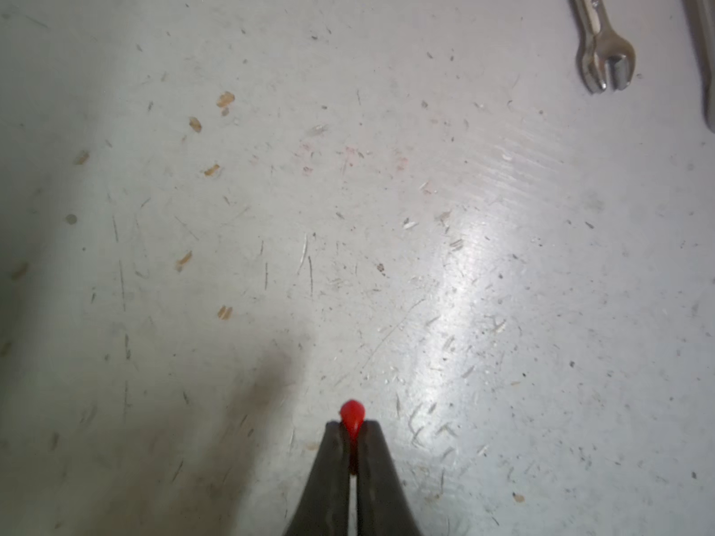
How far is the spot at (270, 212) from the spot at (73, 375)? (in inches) Looks like 3.5 inches.
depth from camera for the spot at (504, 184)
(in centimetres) The depth is 14.0 centimetres.
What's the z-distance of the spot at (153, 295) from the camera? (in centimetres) Looks like 11.0 centimetres.
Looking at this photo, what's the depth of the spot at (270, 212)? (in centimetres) It's about 11.8 centimetres away.
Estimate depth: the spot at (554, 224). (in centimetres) Roughly 14.7 centimetres.
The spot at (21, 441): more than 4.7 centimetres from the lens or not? Yes.
